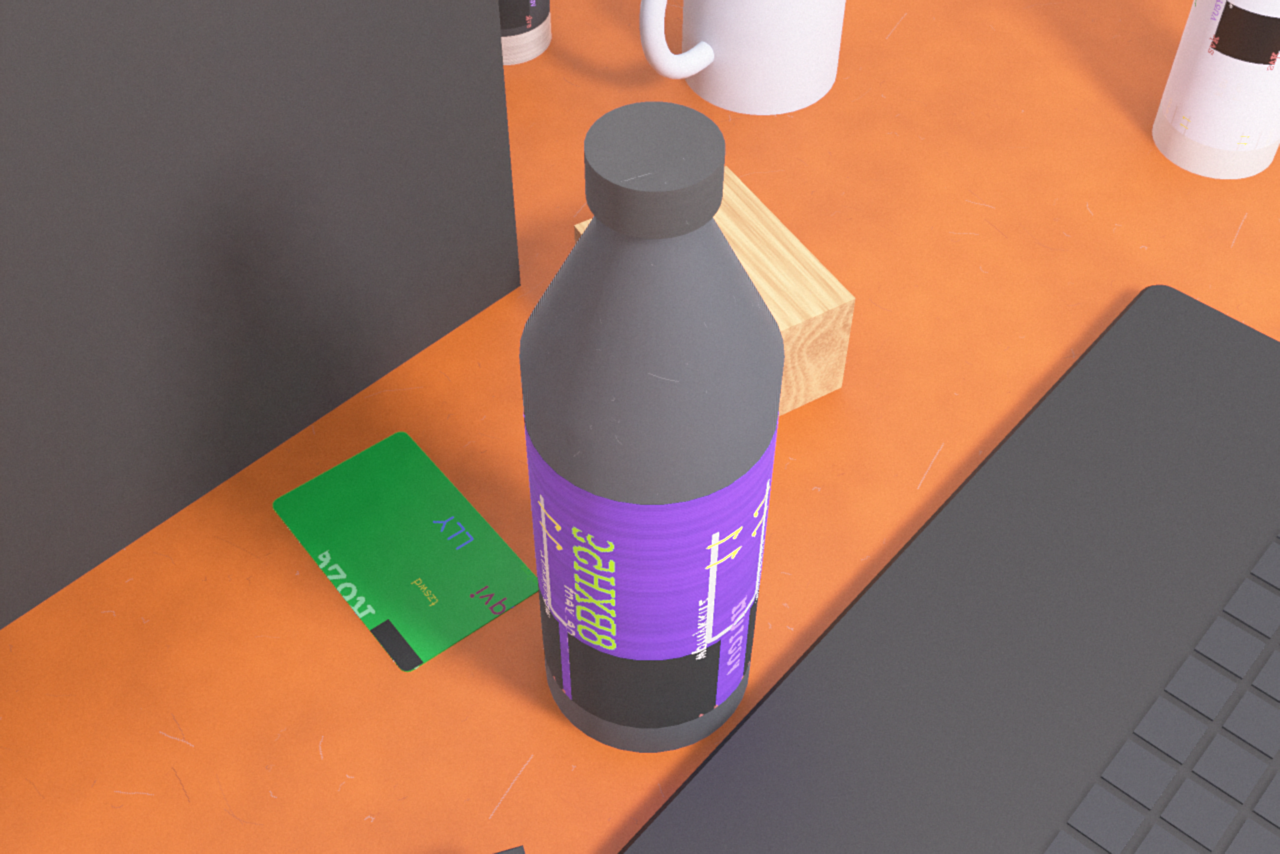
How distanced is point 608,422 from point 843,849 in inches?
6.13

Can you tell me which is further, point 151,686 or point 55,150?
point 151,686

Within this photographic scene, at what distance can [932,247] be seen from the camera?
59.8 cm

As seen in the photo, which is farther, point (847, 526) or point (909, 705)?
point (847, 526)

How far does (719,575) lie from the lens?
0.391 m

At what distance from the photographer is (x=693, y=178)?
1.017ft

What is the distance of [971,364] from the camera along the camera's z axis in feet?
1.825

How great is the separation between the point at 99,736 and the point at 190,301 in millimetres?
135

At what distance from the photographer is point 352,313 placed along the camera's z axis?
1.702 ft

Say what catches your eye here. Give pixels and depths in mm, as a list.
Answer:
- card [405, 550]: 499 mm

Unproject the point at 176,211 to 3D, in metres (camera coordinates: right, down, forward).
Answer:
(-0.135, -0.063, 0.437)

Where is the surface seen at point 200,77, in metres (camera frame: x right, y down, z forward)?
(-0.122, -0.097, 0.416)

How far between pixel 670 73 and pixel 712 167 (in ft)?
1.070

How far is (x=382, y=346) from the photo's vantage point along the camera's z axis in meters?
0.541

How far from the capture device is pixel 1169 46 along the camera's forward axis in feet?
2.250

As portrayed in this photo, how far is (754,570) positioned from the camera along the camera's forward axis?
1.344 ft

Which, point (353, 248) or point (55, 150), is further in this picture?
point (353, 248)

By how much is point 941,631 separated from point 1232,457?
0.129 metres
